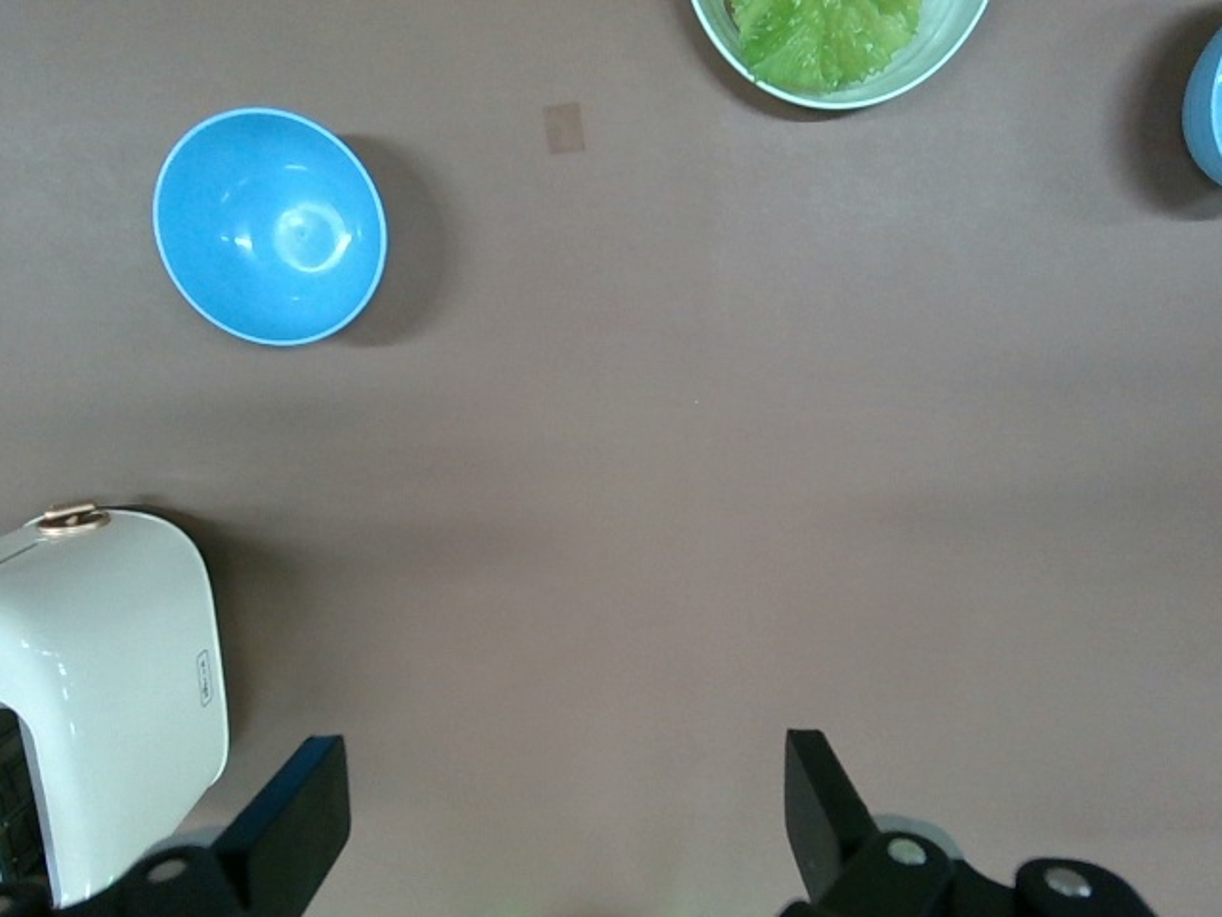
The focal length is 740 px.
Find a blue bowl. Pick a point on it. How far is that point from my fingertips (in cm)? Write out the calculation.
Where the fingertips would meet: at (570, 746), depth ~ 16.4 cm
Blue bowl: at (270, 228), depth ~ 47.8 cm
Ahead = object depth - fingertip depth = 47.8 - 16.4 = 31.4 cm
Right of the fingertips ~ -21.5 cm
Down from the fingertips ~ -21.7 cm
Total distance = sqrt(ahead**2 + right**2 + down**2) = sqrt(31.4**2 + (-21.5)**2 + (-21.7)**2) = 43.8 cm
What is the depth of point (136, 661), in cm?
45.0
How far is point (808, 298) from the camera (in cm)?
51.4
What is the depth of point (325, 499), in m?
0.534
